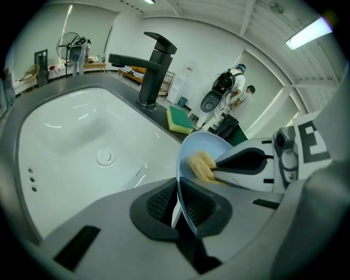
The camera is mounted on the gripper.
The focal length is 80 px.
which one is more distant the spot at pixel (107, 88) or the spot at pixel (230, 95)
Answer: the spot at pixel (230, 95)
Between the spot at pixel (244, 138) and the spot at pixel (133, 80), what's closest to the camera?
Answer: the spot at pixel (244, 138)
I'd like the distance from the camera to the spot at pixel (185, 90).
Answer: 2.31 m
Can you see whether the spot at pixel (151, 122) or the spot at pixel (224, 85) is farther from the camera?
Answer: the spot at pixel (224, 85)
What's the spatial distance between the spot at pixel (224, 85) and the spot at pixel (230, 95)?
Answer: 0.23 m
